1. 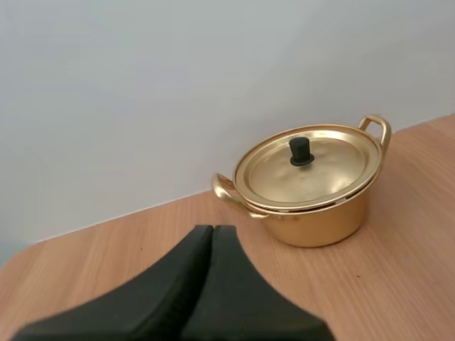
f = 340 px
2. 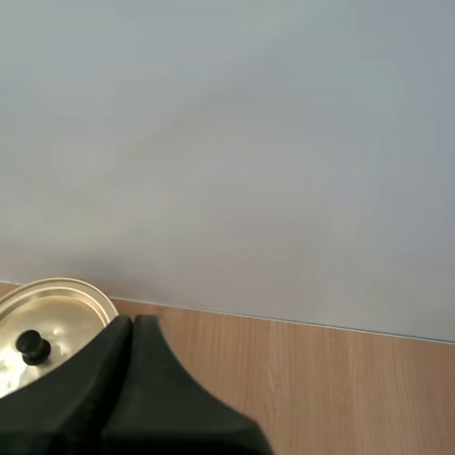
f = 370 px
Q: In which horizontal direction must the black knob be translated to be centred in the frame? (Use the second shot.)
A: right
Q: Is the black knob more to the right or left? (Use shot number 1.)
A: right
